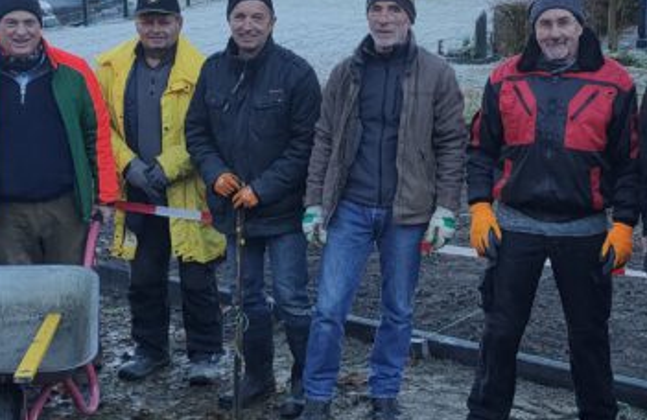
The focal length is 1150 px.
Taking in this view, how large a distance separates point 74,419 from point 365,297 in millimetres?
2244

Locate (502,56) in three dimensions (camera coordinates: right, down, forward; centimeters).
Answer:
(274, -236, 1752)

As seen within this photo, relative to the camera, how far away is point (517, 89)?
446 cm

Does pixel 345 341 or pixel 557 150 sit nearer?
pixel 557 150

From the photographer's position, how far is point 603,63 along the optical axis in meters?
4.45

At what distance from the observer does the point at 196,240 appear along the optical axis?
5460mm

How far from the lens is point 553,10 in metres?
4.36

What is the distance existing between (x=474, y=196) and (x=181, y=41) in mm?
1773

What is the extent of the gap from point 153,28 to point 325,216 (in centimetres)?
128

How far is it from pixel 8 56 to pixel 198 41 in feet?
58.1

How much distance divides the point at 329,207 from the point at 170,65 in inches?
46.6

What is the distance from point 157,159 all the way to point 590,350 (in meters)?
2.17

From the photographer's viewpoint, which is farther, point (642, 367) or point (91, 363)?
point (642, 367)

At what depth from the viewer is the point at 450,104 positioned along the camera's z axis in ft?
15.6

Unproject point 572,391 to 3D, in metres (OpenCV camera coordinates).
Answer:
(1.17, 0.85, 5.43)

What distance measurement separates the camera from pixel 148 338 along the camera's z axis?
5733 mm

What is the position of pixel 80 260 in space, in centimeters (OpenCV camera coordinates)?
(-112, 23, 525)

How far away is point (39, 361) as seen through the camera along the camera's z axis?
13.6ft

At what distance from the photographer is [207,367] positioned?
18.5 feet

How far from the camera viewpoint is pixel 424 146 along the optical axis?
15.6 ft

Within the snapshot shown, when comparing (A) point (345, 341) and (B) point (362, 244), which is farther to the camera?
(A) point (345, 341)
